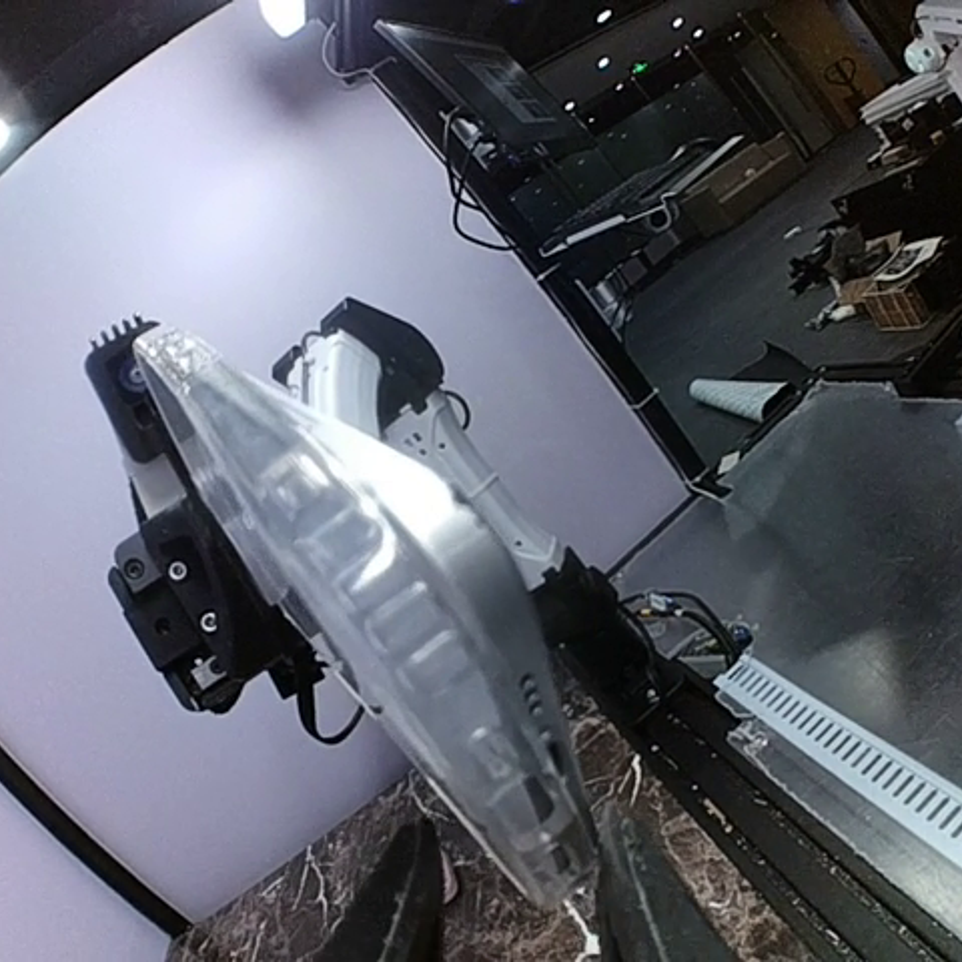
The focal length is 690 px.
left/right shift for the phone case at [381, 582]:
left: 1.4 centimeters
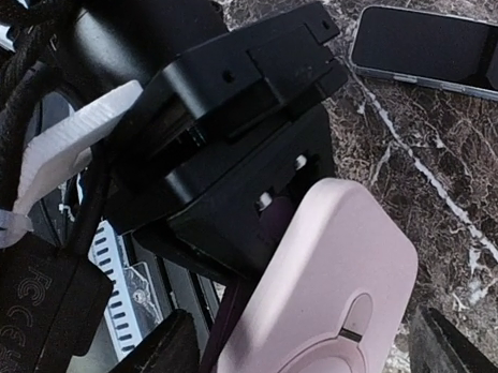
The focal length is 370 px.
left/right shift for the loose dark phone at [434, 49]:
right: 11.2 centimeters
